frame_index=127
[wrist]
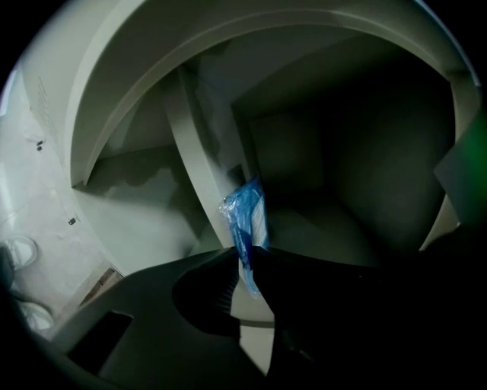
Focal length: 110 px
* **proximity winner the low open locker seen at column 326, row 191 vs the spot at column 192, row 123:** the spot at column 192, row 123
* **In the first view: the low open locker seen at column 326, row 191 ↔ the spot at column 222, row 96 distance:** 42 cm
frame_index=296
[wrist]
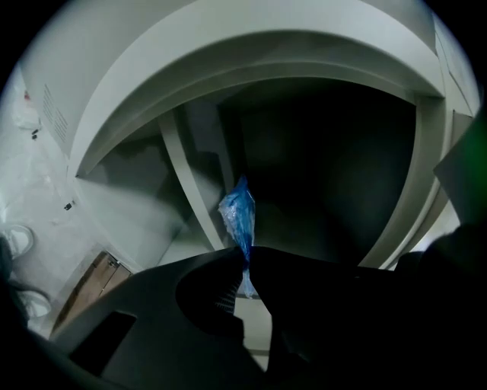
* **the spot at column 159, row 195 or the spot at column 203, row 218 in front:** the spot at column 203, row 218
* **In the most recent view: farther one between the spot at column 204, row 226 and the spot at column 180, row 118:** the spot at column 204, row 226
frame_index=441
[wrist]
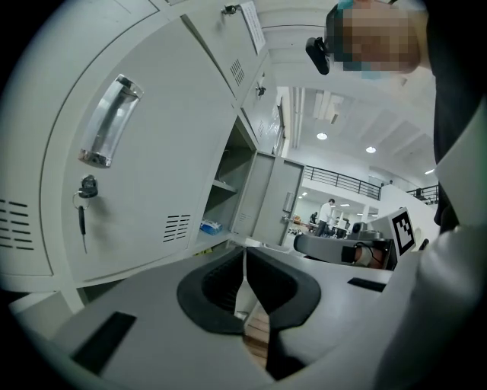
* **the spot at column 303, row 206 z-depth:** 510 cm
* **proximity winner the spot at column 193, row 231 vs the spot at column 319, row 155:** the spot at column 193, row 231
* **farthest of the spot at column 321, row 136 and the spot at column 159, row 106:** the spot at column 321, row 136
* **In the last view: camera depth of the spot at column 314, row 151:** 549 cm
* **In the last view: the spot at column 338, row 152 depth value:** 499 cm
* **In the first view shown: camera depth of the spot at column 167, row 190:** 26 cm
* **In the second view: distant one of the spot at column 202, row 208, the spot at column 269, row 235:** the spot at column 269, row 235
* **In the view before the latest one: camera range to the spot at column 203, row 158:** 14 cm
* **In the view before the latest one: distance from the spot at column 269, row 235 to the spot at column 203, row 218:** 18 cm
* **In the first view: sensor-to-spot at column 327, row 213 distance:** 27 cm
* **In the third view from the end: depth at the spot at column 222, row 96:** 13 cm
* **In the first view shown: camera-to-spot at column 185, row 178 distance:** 32 cm
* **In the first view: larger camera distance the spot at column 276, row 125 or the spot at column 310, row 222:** the spot at column 276, row 125
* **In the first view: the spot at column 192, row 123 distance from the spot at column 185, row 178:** 29 cm
